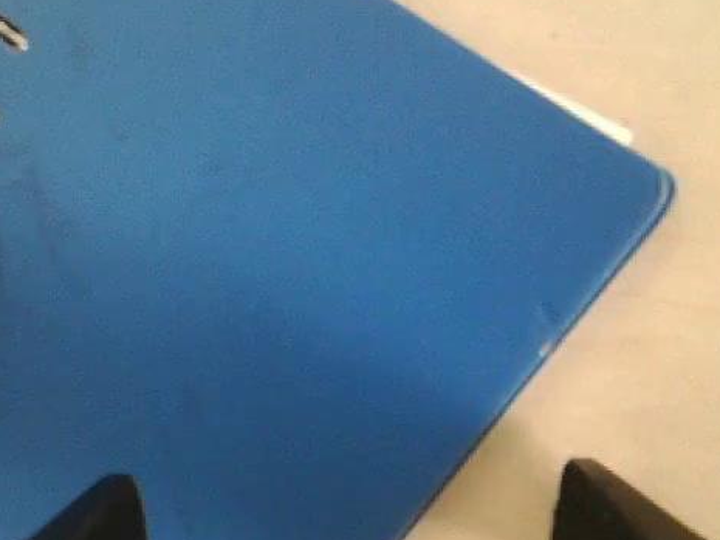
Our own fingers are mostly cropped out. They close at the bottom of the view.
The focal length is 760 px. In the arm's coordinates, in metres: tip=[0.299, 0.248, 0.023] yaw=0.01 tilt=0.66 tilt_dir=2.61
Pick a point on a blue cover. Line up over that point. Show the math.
Blue cover: at (268, 305)
Going straight down, the gripper lands at: (396, 511)
Gap right in the picture ≈ -0.027 m
Gap up in the picture ≈ 0.035 m
Picture right, in the arm's axes = (cos(yaw), sin(yaw)) = (cos(0.01), sin(0.01)) = (1.000, 0.010)
Picture up, in the arm's axes = (-sin(yaw), cos(yaw)) = (-0.010, 1.000)
Move = gap right · picture right + gap up · picture up = -0.027 · (1.000, 0.010) + 0.035 · (-0.010, 1.000) = (-0.027, 0.035) m
Target = tip + move = (0.299, 0.248) + (-0.027, 0.035) = (0.272, 0.283) m
Length of the move = √((-0.027)² + 0.035²) = 0.044 m
Lined up to begin with (within 0.02 m)? 0.044 ≥ 0.02, so no
